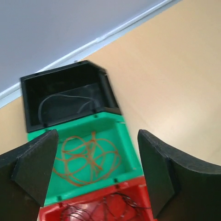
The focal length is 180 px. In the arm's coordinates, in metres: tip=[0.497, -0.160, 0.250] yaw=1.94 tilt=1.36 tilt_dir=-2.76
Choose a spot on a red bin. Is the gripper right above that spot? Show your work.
Red bin: at (52, 214)
Where the gripper would land: (105, 173)
Offset right in the picture ~ -0.077 m
Offset up in the picture ~ -0.067 m
Picture right, in the arm's axes = (cos(yaw), sin(yaw)) = (cos(1.94), sin(1.94)) = (-0.361, 0.933)
Picture up, in the arm's axes = (-sin(yaw), cos(yaw)) = (-0.933, -0.361)
Move = offset right * picture right + offset up * picture up = -0.077 * (-0.361, 0.933) + (-0.067) * (-0.933, -0.361) = (0.090, -0.048) m
New position = tip + move = (0.497, -0.160) + (0.090, -0.048) = (0.587, -0.208) m
Distance to move = sqrt(0.090**2 + (-0.048)**2) = 0.102 m
Lined up (within 0.02 m)? 0.102 >= 0.02, so no
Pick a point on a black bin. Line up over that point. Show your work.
Black bin: at (29, 106)
Where the gripper would land: (105, 173)
Offset right in the picture ~ -0.140 m
Offset up in the picture ~ 0.112 m
Picture right, in the arm's axes = (cos(yaw), sin(yaw)) = (cos(1.94), sin(1.94)) = (-0.361, 0.933)
Picture up, in the arm's axes = (-sin(yaw), cos(yaw)) = (-0.933, -0.361)
Move = offset right * picture right + offset up * picture up = -0.140 * (-0.361, 0.933) + 0.112 * (-0.933, -0.361) = (-0.054, -0.171) m
New position = tip + move = (0.497, -0.160) + (-0.054, -0.171) = (0.443, -0.331) m
Distance to move = sqrt((-0.054)**2 + (-0.171)**2) = 0.179 m
Lined up before the move (within 0.02 m)? 0.179 >= 0.02, so no
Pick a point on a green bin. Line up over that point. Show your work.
Green bin: at (126, 138)
Where the gripper would land: (105, 173)
Offset right in the picture ~ 0.041 m
Offset up in the picture ~ 0.058 m
Picture right, in the arm's axes = (cos(yaw), sin(yaw)) = (cos(1.94), sin(1.94)) = (-0.361, 0.933)
Picture up, in the arm's axes = (-sin(yaw), cos(yaw)) = (-0.933, -0.361)
Move = offset right * picture right + offset up * picture up = 0.041 * (-0.361, 0.933) + 0.058 * (-0.933, -0.361) = (-0.069, 0.017) m
New position = tip + move = (0.497, -0.160) + (-0.069, 0.017) = (0.428, -0.143) m
Distance to move = sqrt((-0.069)**2 + 0.017**2) = 0.071 m
Lined up before the move (within 0.02 m)? 0.071 >= 0.02, so no
